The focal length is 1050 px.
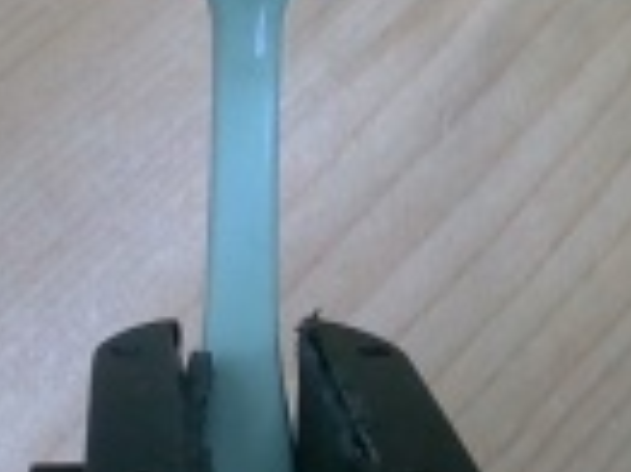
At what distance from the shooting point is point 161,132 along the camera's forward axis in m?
0.194

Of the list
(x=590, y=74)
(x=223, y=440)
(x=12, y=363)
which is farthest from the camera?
(x=590, y=74)

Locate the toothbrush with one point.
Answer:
(238, 137)

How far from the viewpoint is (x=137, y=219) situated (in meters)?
0.190

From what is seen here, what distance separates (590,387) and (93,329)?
0.087 m

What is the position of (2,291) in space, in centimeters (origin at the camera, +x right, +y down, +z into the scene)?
(-5.7, 1.0, 18.5)

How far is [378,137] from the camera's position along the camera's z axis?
0.649 feet

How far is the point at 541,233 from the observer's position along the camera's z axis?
19.6cm

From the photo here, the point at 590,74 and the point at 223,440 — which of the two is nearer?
the point at 223,440

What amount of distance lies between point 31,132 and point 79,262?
2.7cm

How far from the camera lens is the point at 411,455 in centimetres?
8.2

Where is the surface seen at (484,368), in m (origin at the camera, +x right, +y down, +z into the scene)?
(0.029, 0.024, 0.189)

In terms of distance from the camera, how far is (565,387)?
0.623ft

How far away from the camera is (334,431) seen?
8.8cm

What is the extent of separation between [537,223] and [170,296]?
66 mm

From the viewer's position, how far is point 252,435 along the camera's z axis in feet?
0.315

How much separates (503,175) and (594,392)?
1.63 inches
